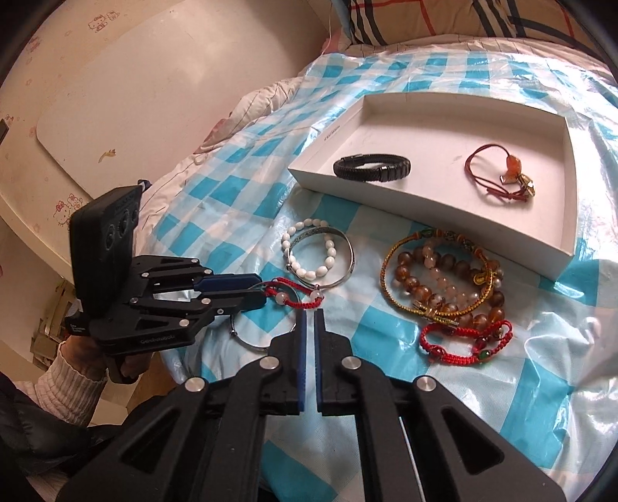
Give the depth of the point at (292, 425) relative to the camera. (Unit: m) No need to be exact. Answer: approx. 0.12 meters
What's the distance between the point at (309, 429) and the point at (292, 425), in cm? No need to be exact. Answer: approx. 1 centimeter
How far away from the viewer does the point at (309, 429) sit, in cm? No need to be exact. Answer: approx. 11 centimeters
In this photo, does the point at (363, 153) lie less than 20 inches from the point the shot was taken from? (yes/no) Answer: yes
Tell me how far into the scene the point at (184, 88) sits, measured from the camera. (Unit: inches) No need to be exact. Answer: approx. 23 inches
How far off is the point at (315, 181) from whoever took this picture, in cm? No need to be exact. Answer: approx. 25 centimeters
